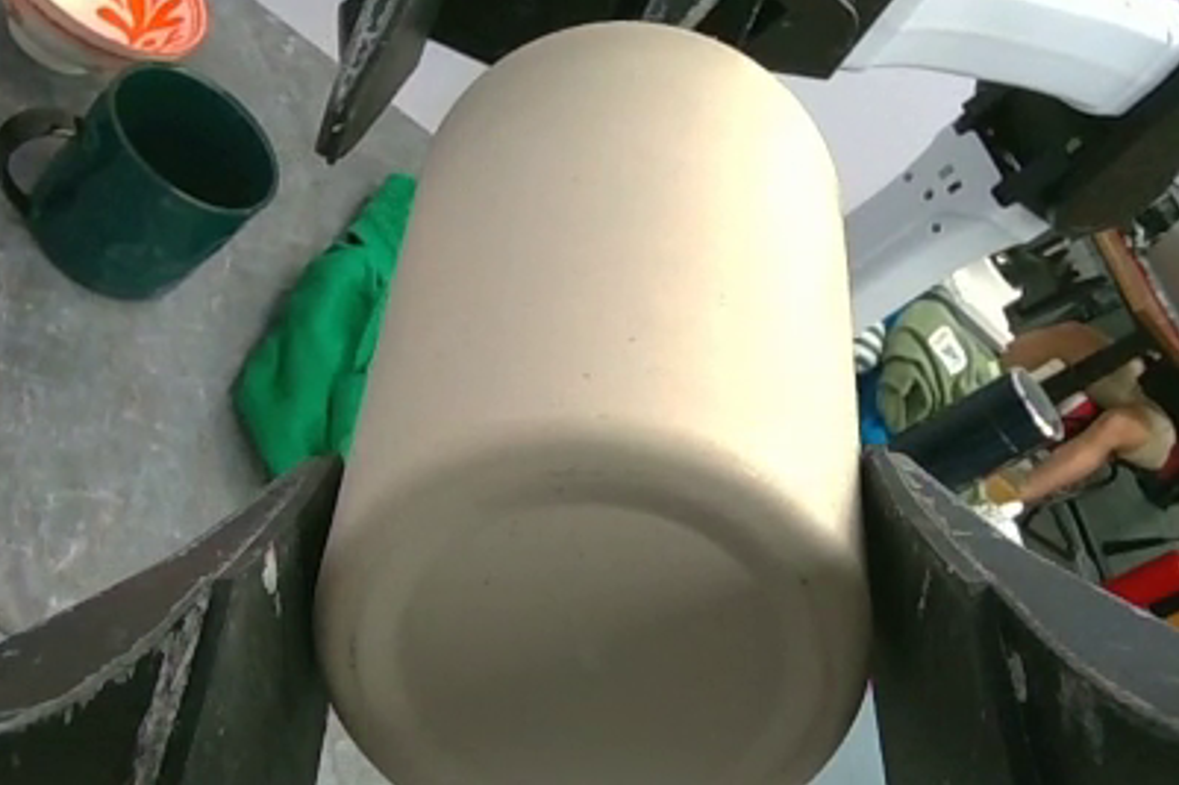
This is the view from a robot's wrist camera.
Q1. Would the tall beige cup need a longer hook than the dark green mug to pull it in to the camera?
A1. no

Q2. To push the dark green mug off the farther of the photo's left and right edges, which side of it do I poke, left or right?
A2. left

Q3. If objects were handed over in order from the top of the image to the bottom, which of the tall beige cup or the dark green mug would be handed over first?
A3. the dark green mug

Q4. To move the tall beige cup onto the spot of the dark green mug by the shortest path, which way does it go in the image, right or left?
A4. left

